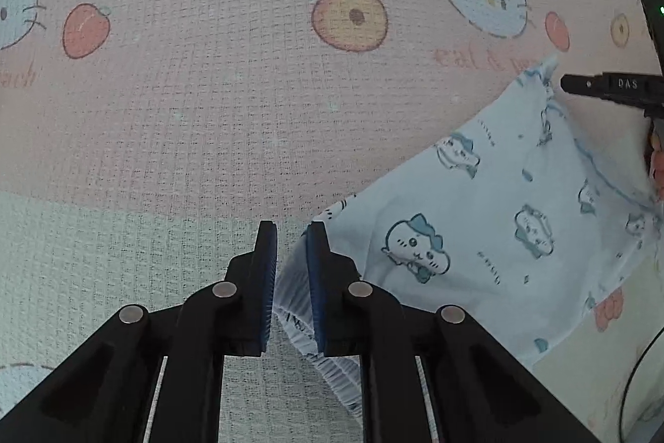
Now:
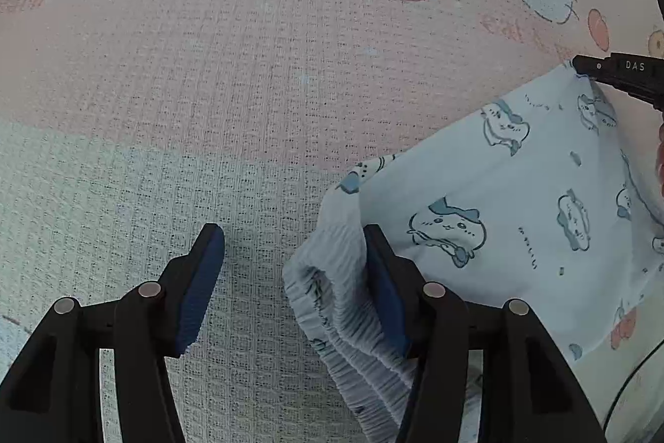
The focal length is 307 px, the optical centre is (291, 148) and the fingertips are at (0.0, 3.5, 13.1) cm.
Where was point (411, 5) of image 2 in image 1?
[366, 56]
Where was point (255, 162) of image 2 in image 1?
[244, 219]
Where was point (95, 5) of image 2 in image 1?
[85, 81]
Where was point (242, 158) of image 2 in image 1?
[232, 217]
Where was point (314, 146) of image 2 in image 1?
[290, 200]
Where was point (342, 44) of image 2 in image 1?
[307, 104]
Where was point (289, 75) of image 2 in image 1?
[263, 139]
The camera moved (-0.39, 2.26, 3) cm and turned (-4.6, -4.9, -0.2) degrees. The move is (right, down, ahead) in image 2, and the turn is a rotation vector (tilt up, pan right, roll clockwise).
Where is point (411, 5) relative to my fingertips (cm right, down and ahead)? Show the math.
Same point in image 1: (366, 56)
Lens distortion: too large to triangulate
Depth ≈ 19.3 cm
Right of the camera ≈ 8.7 cm
Down from the camera ≈ -10.3 cm
Offset = (right, down, depth) - fingertips = (8.7, -10.3, 19.3) - (0.0, 3.5, 13.1) = (8.7, -13.8, 6.2) cm
Would the fingertips close on that exact spot? no
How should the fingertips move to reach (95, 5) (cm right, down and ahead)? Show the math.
Same point in image 1: (85, 81)
Lens distortion: too large to triangulate
Depth ≈ 19.0 cm
Right of the camera ≈ -15.8 cm
Down from the camera ≈ -11.5 cm
Offset = (right, down, depth) - fingertips = (-15.8, -11.5, 19.0) - (0.0, 3.5, 13.1) = (-15.8, -15.0, 5.9) cm
Would the fingertips close on that exact spot? no
